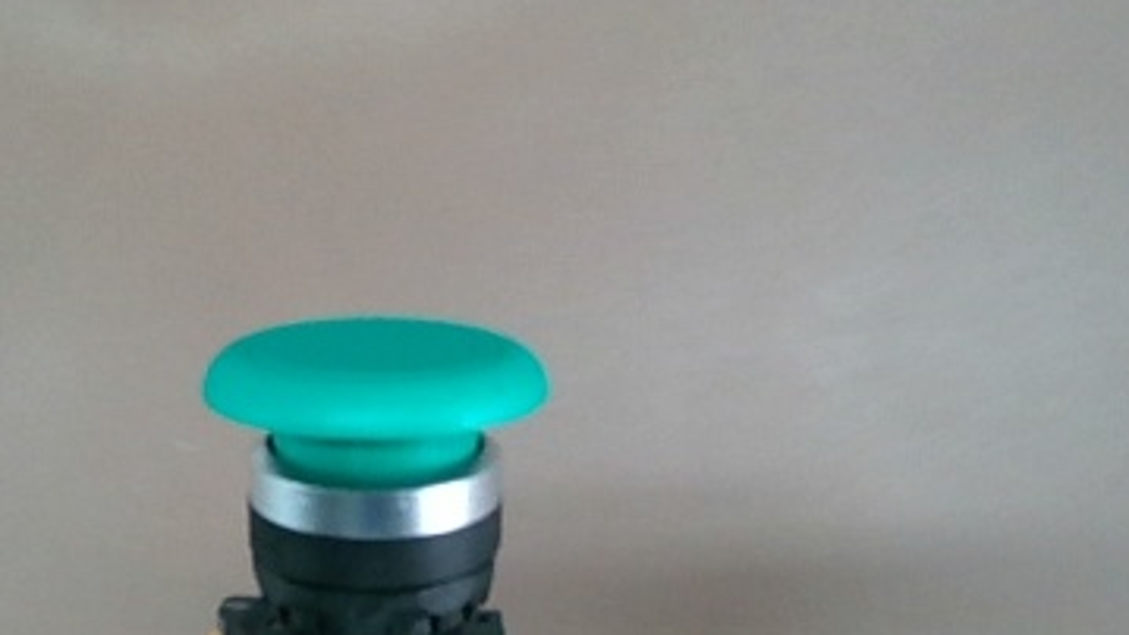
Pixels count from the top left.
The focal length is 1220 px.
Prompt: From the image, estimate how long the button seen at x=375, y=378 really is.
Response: 3.7 cm end to end.

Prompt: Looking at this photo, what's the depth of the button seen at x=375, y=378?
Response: That's 13.2 cm.

